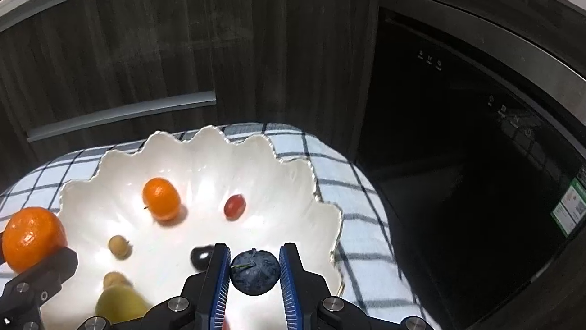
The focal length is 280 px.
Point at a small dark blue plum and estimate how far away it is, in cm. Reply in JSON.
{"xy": [254, 270], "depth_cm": 10.7}
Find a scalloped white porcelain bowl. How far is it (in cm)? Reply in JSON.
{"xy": [209, 168], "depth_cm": 31.4}
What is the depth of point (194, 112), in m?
0.69
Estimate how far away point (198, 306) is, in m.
0.07
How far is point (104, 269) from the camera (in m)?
0.25
